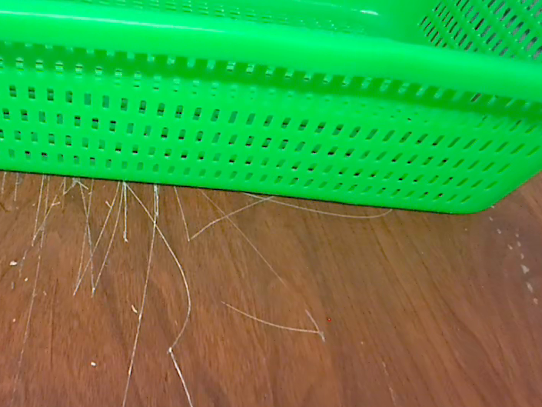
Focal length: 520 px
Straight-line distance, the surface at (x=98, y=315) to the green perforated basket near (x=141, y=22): 107 mm.
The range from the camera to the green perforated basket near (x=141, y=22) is 160 mm.
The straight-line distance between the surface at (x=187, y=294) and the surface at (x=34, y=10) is 122 mm.
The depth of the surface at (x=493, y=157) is 259 mm.
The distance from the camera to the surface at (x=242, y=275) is 237 mm.
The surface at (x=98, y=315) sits 198 mm from the camera.
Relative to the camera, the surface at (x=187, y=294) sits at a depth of 220 mm.
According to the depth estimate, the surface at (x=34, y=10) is 149 mm from the camera.
